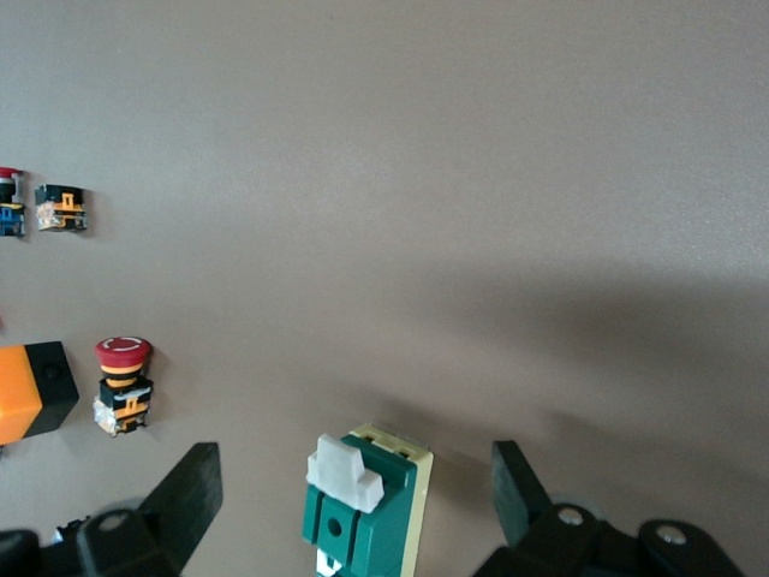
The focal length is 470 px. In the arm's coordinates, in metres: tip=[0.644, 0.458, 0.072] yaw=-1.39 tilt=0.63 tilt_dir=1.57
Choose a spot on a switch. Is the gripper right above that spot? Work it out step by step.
Switch: at (368, 512)
Going straight down, the gripper lands at: (460, 409)
Error right in the image ≈ -0.020 m
Error up in the image ≈ -0.037 m
Image right, in the arm's axes = (cos(yaw), sin(yaw)) = (cos(-1.39), sin(-1.39)) = (0.180, -0.984)
Image up, in the arm's axes = (-sin(yaw), cos(yaw)) = (0.984, 0.180)
Move = error right × image right + error up × image up = -0.020 × (0.180, -0.984) + (-0.037) × (0.984, 0.180) = (-0.040, 0.013) m
Goal = tip + move = (0.644, 0.458) + (-0.040, 0.013) = (0.604, 0.471) m
Distance to move = √((-0.040)² + 0.013²) = 0.042 m
Lined up (within 0.02 m)? 0.042 ≥ 0.02, so no
